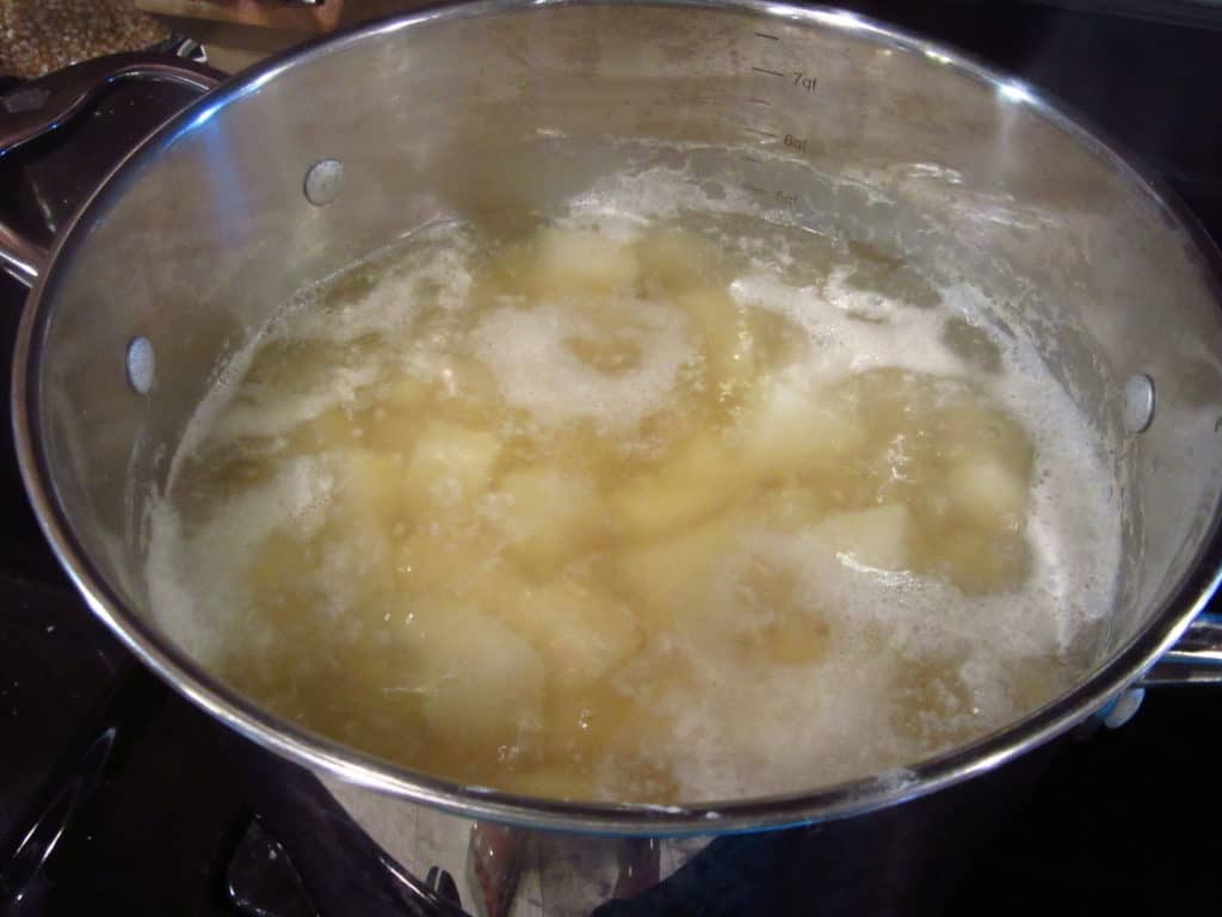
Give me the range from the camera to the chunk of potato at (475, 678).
The chunk of potato at (475, 678) lies at roughly 41.0 cm from the camera.
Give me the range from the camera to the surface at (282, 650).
The surface at (282, 650) lies at roughly 41.5 cm from the camera.
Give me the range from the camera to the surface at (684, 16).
The surface at (684, 16) lies at roughly 46.7 cm from the camera.
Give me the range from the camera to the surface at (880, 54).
The surface at (880, 54) lies at roughly 45.8 cm from the camera.
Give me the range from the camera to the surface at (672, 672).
The surface at (672, 672) lies at roughly 41.2 cm from the camera.
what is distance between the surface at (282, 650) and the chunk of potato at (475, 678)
The real-world distance between the surface at (282, 650) and the chunk of potato at (475, 678) is approximately 4.8 cm.
